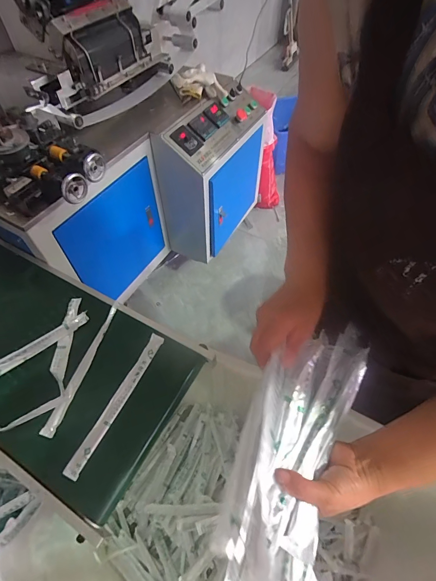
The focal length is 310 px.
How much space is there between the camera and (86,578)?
662 mm

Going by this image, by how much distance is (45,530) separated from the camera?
60.9 centimetres

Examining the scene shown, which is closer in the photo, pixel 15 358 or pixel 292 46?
pixel 15 358

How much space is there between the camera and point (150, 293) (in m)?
1.259

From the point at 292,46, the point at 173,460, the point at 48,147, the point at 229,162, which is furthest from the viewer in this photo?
the point at 292,46

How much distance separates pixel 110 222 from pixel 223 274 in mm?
573

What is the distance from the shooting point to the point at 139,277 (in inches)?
45.97

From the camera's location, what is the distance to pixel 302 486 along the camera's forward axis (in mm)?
313

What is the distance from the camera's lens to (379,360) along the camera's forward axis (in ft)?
1.409

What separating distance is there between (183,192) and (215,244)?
0.240 m

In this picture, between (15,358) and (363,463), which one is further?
(15,358)

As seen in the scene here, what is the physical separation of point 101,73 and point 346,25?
2.908 feet

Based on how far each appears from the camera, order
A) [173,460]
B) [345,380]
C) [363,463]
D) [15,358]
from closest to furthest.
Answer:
[363,463] < [345,380] < [15,358] < [173,460]

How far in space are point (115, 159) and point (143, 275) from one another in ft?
1.490

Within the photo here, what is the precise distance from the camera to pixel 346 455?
34.2cm

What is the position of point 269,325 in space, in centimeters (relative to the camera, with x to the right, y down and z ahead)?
(5.8, 3.9, 35.5)

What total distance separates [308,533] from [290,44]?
2.907 m

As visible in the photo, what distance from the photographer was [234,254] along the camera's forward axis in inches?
56.33

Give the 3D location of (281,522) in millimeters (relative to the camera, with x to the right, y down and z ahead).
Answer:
(61, 222, 301)

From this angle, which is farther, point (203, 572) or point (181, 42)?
point (181, 42)

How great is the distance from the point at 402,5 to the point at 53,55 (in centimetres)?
94.1

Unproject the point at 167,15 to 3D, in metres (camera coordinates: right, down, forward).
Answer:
(-0.166, -0.913, 1.045)

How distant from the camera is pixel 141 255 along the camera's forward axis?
44.89 inches
